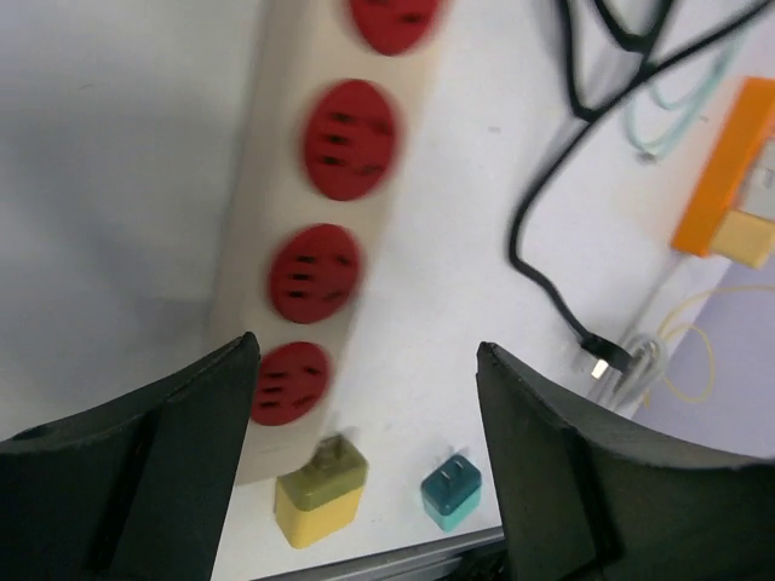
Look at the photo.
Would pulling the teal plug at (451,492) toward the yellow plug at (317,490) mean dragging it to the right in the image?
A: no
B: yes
A
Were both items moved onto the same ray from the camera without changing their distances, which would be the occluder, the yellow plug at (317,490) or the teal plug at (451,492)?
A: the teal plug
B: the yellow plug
B
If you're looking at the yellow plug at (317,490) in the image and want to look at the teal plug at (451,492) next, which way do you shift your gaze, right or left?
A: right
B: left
A
